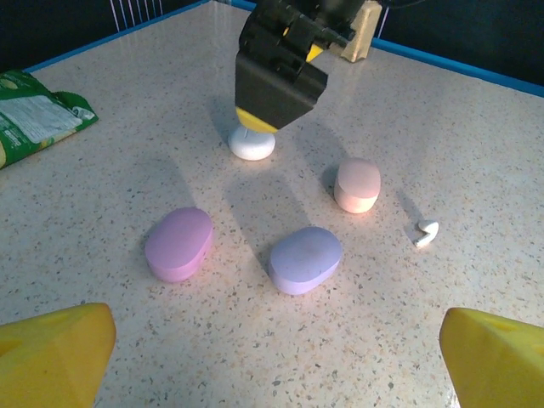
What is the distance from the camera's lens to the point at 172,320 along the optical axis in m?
0.226

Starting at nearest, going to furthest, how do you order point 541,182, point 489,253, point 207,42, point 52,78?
1. point 489,253
2. point 541,182
3. point 52,78
4. point 207,42

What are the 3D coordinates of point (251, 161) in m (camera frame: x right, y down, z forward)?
(-0.022, -0.044, 0.348)

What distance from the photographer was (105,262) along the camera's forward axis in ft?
0.824

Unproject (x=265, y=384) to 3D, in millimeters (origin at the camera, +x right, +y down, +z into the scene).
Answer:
(-4, 113, 205)

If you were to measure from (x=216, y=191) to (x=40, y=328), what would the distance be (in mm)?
244

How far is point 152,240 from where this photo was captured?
0.787 feet

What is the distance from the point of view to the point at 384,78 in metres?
0.512

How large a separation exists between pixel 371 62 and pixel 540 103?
266 mm

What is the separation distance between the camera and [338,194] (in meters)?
0.306

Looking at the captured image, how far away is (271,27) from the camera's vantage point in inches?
8.29

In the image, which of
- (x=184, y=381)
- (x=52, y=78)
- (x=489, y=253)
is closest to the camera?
(x=184, y=381)

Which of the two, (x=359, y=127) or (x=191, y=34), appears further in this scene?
(x=191, y=34)

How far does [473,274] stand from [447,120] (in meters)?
0.250

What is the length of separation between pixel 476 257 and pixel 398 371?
13.5 cm

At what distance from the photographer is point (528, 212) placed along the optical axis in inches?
13.22

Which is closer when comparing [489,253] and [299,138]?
[489,253]

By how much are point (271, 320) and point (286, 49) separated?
7.15 inches

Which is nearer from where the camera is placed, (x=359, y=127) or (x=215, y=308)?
(x=215, y=308)

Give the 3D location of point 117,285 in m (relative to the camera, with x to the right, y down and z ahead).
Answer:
(-0.112, 0.060, 0.240)

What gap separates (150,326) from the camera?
22.2 cm

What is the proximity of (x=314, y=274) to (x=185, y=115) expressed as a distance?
26.0 cm

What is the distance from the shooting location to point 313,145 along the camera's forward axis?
37.7 cm
